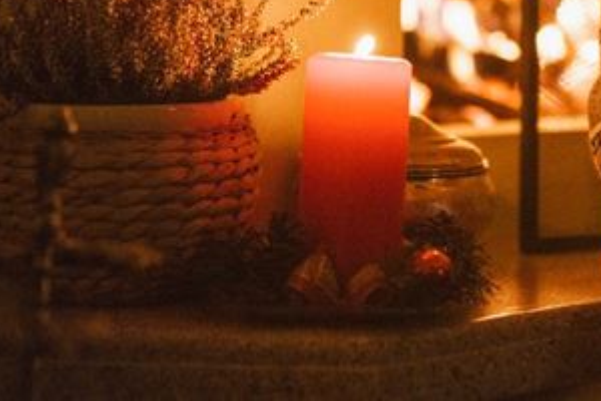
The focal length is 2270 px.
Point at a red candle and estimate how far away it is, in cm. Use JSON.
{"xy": [355, 155], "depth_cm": 143.0}
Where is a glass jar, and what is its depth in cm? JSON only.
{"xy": [447, 177], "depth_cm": 156.7}
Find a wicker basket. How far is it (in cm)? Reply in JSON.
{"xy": [127, 187], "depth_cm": 139.4}
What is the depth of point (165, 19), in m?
1.431
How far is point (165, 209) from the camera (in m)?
1.407
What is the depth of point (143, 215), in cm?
139.9
